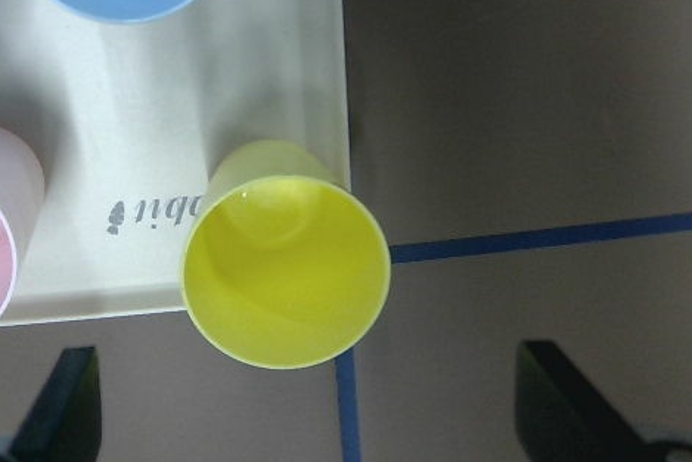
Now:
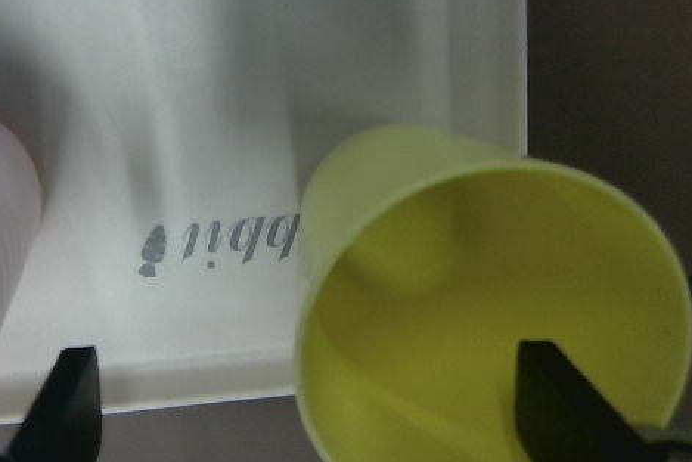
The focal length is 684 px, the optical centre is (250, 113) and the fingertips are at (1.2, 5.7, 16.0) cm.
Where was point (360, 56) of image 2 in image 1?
[247, 97]
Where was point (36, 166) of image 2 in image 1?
[41, 164]
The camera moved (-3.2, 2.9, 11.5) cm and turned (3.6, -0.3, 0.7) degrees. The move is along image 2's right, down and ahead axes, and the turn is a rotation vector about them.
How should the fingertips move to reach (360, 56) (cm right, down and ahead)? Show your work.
In image 1: (247, 97)
Lens distortion: small
With the camera's turn undone = (247, 97) rotated by (-3.6, 0.3, -0.7) degrees = (251, 140)
Disparity in x = 251 - 360 = -109 px
Pixels from centre = 251 - 250 = 1 px
Depth = (focal length * move right - pixels from centre * move ahead) / disparity = (684 * (-3.2) - 1 * 11.5) / (-109) = (-2188.8 - 11.5) / (-109) = -2200.3 / (-109) = 20.2 cm
Right of the camera = (x - centre x) * depth / focal length = (360 - 250) * 20.2 / 684 = 3.2 cm
Down from the camera = (y - centre y) * depth / focal length = (56 - 113) * 20.2 / 684 = -1.7 cm
From the fingertips = (right, down, depth) - fingertips = (3.2, -1.7, 20.2) - (1.2, 5.7, 16.0) = (2.0, -7.4, 4.2) cm
Between the fingers? no
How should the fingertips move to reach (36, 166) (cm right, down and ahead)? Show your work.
In image 1: (41, 164)
Lens distortion: small
With the camera's turn undone = (41, 164) rotated by (-3.6, 0.3, -0.7) degrees = (44, 210)
Disparity in y = 210 - 166 = 44 px
Pixels from centre = 210 - 113 = 97 px
Depth = (focal length * move down - pixels from centre * move ahead) / disparity = (684 * 2.9 - 97 * 11.5) / 44 = (1983.6 - 1115.5) / 44 = 868.1 / 44 = 19.7 cm
Right of the camera = (x - centre x) * depth / focal length = (36 - 250) * 19.7 / 684 = -6.2 cm
Down from the camera = (y - centre y) * depth / focal length = (166 - 113) * 19.7 / 684 = 1.5 cm
From the fingertips = (right, down, depth) - fingertips = (-6.2, 1.5, 19.7) - (1.2, 5.7, 16.0) = (-7.4, -4.2, 3.7) cm
Between the fingers? no
